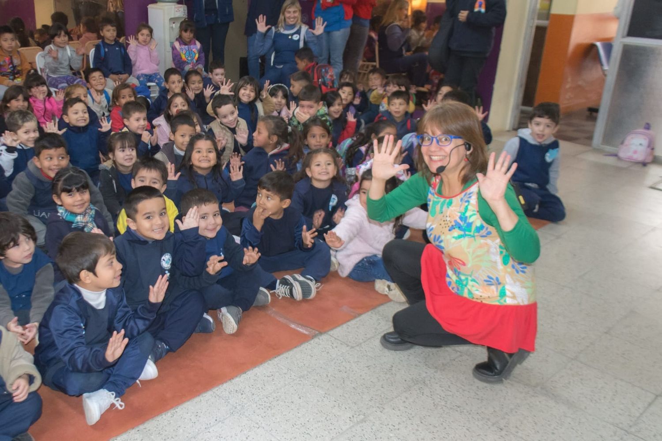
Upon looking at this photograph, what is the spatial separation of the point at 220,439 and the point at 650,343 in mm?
2073

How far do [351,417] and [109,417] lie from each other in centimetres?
92

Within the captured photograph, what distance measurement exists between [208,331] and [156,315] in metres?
0.33

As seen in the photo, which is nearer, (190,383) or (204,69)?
(190,383)

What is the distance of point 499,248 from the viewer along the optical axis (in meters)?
2.20

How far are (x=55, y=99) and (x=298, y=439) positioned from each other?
13.7 ft

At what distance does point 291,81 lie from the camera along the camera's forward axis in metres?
5.63

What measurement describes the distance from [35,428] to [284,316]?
3.92 feet

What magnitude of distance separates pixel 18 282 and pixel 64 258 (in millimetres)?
645

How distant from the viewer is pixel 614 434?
2.22 metres

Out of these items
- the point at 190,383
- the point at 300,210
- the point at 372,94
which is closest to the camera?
the point at 190,383

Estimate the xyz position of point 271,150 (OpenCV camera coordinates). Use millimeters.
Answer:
(-443, -520, 4348)

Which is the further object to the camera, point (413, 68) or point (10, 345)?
point (413, 68)

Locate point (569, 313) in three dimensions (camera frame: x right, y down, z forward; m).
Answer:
(1.24, 0.48, 3.05)

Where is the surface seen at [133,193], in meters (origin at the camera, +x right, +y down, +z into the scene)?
(-0.87, -0.12, 2.59)

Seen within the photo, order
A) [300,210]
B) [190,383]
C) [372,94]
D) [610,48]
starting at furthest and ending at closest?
[610,48] > [372,94] > [300,210] > [190,383]

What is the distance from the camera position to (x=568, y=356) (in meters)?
2.69

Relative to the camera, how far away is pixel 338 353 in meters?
2.63

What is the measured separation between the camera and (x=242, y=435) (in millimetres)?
2127

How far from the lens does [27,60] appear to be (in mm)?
6273

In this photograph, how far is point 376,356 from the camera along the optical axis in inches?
104

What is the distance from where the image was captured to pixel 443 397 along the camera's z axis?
2.38 meters

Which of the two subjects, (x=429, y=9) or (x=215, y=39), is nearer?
(x=215, y=39)
